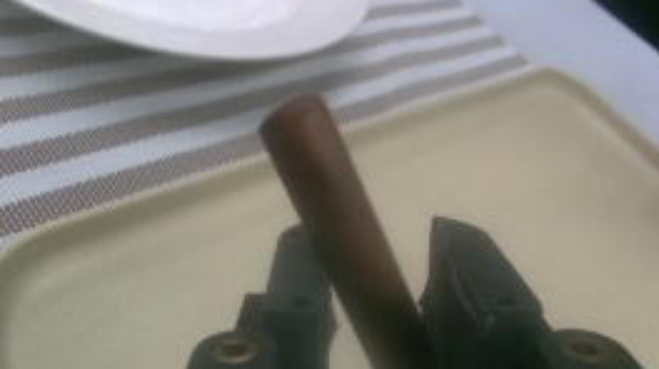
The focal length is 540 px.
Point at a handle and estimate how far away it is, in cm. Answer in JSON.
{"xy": [348, 233], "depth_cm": 8.3}
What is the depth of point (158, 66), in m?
0.236
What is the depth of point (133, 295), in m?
0.167
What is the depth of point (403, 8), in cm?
36.1
